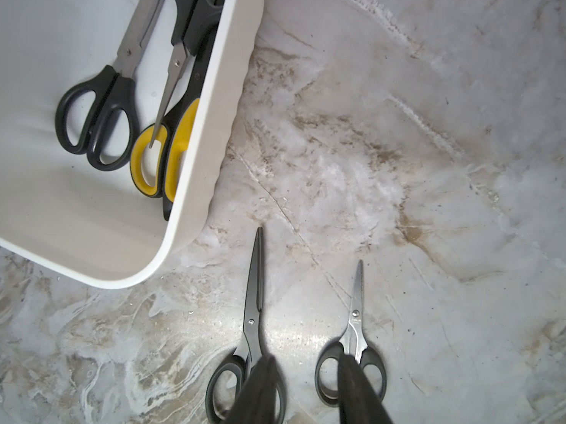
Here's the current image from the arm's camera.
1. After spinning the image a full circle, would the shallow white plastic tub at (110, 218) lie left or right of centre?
Left.
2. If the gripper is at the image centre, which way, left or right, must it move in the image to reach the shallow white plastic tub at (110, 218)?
Left.
